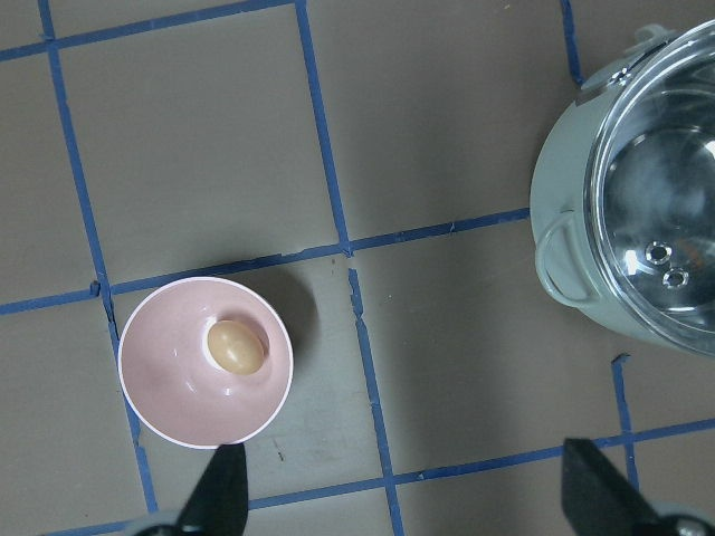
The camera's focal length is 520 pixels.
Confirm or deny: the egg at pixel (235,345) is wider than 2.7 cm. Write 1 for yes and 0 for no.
1

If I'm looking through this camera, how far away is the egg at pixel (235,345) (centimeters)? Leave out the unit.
46.8

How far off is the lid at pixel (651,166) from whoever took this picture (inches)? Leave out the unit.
17.7

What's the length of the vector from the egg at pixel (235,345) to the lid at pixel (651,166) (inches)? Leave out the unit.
15.8

